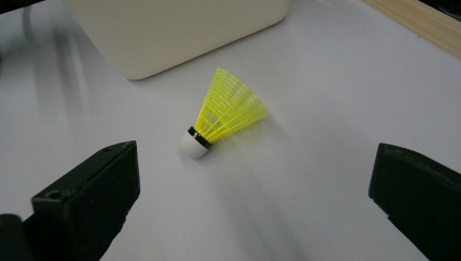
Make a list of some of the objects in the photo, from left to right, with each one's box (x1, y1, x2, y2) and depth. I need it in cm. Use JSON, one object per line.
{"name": "white plastic box", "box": [63, 0, 290, 79], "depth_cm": 24.1}
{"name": "yellow shuttlecock", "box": [180, 67, 267, 158], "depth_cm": 20.3}

